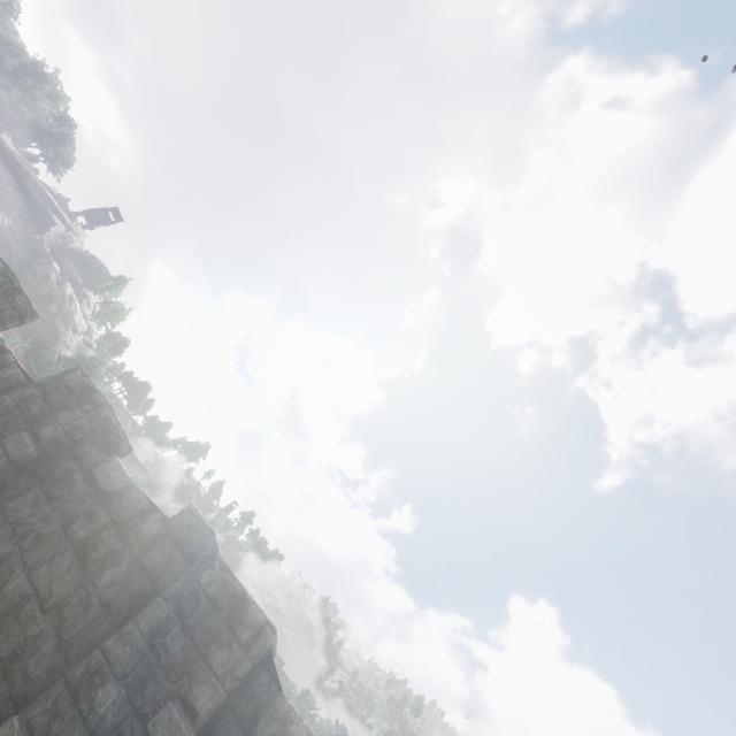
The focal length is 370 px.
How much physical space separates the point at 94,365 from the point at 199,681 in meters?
56.0

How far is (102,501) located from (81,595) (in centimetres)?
120

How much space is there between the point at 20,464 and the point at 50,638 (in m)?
2.41

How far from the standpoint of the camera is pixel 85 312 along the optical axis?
66.9 metres

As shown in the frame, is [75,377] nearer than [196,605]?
No

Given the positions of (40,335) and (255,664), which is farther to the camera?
(40,335)

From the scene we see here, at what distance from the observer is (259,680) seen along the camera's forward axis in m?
4.18

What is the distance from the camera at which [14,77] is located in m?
61.1

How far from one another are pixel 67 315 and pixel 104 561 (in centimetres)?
6232

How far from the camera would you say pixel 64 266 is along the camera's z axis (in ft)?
207

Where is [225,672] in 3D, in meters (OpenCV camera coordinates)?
(-1.50, 3.21, 3.88)

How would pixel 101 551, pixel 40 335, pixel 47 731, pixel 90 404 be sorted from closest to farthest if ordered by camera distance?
pixel 47 731 < pixel 101 551 < pixel 90 404 < pixel 40 335

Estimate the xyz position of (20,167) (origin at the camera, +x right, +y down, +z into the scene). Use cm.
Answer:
(-5155, -2974, 5453)

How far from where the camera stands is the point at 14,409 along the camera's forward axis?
563 cm

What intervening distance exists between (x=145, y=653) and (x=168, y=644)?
22 centimetres

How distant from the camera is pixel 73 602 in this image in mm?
4402

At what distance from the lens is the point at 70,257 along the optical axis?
6750 cm

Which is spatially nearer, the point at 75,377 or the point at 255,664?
the point at 255,664

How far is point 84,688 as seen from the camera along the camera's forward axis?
3.62 m

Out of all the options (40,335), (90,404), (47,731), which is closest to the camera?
(47,731)

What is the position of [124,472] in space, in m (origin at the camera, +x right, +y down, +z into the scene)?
(-3.66, 1.57, 5.54)

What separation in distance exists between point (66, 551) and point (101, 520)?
1.57 ft

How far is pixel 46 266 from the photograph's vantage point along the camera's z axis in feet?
173
